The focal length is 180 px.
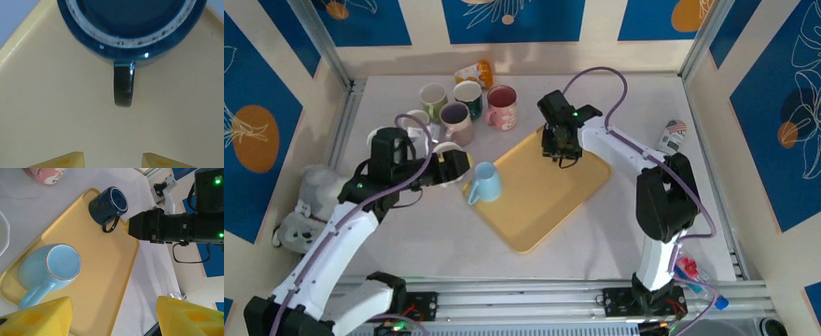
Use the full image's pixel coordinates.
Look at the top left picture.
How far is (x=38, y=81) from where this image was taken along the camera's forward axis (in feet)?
0.64

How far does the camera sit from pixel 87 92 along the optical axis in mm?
189

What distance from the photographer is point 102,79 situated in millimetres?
187

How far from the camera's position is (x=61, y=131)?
0.637ft

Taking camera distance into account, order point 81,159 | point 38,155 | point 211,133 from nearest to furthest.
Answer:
point 81,159 < point 211,133 < point 38,155

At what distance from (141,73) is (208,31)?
0.238ft

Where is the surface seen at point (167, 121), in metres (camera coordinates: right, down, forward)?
(0.055, 0.037, 0.181)

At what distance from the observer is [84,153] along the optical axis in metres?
0.19

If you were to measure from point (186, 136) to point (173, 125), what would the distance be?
17 millimetres

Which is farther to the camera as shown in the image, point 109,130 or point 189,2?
point 109,130

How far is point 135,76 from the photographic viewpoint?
18.3 centimetres

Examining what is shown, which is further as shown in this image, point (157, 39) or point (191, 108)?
point (191, 108)

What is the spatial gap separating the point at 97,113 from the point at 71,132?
1.38 inches

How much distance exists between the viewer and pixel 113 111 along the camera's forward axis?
187 mm

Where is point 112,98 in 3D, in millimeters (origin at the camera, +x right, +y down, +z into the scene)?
(0, 15, 186)

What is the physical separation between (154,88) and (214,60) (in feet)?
0.20

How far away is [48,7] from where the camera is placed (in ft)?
0.61

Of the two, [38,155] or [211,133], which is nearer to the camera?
[211,133]

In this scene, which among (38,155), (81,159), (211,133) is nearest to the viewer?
(81,159)

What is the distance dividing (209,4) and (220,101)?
92 mm

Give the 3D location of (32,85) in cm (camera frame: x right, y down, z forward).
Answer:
(-8.5, 0.1, 19.5)

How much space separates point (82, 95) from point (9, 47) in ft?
0.30

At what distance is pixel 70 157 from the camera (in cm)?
8.0
